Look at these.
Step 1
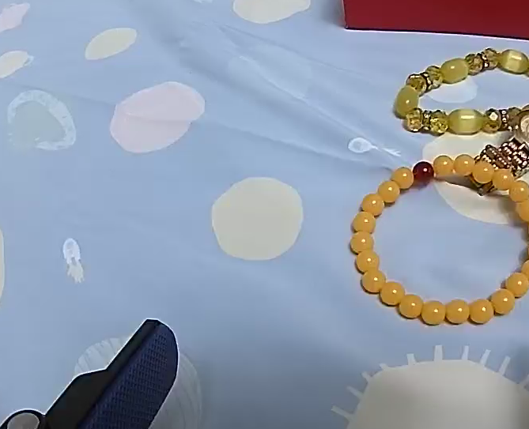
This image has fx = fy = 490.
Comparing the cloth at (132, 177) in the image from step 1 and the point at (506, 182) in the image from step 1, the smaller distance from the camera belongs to the point at (506, 182) in the image from step 1.
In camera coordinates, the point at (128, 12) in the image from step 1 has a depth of 28.8 cm.
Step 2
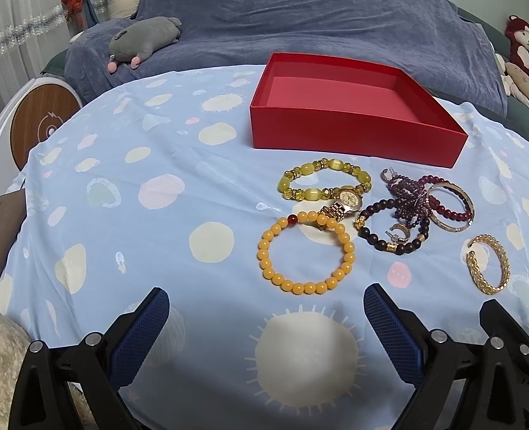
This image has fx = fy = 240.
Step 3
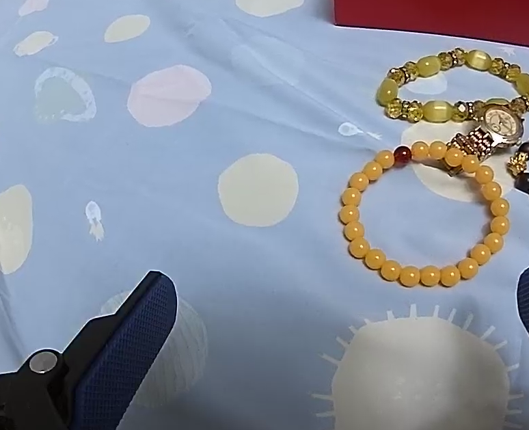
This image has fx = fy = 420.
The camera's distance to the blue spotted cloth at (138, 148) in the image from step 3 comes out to 19.7 cm.
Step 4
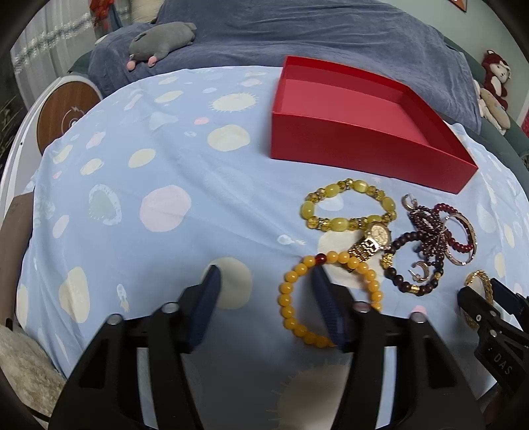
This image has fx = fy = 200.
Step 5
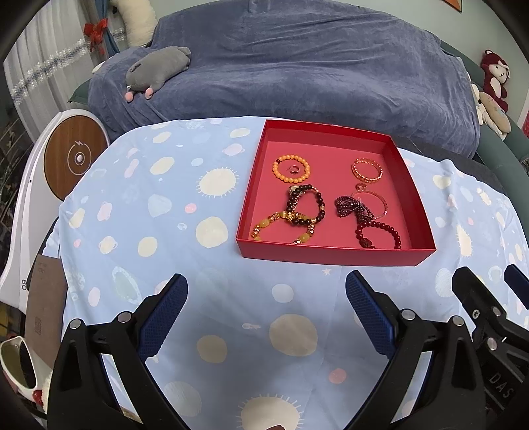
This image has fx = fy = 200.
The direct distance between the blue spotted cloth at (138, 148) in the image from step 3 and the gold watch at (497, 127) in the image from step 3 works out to 16.7 cm.
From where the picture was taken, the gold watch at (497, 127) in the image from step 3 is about 16.0 cm away.
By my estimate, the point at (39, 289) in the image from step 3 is 16.7 cm from the camera.
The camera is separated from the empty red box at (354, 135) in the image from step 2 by 21.4 cm.
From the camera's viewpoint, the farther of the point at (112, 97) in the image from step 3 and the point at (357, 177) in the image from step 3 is the point at (112, 97) in the image from step 3.
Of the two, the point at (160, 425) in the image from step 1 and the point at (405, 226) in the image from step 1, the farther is the point at (405, 226) in the image from step 1.
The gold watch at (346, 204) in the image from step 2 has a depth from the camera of 17.8 cm.
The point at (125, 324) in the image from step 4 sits 6.0 cm from the camera.
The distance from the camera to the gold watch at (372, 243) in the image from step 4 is 12.6 cm.
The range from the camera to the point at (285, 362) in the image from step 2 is 11.7 cm.
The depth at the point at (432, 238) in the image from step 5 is 18.6 cm.
